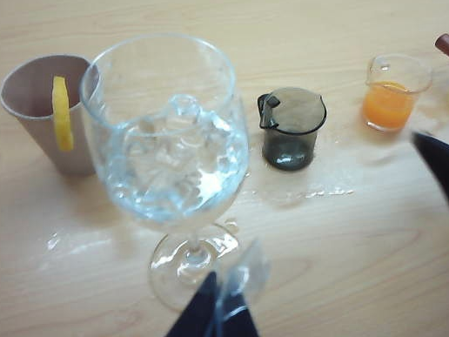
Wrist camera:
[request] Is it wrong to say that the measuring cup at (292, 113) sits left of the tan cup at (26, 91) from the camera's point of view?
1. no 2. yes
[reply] 2
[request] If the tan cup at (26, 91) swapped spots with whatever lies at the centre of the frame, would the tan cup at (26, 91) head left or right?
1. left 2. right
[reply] 2
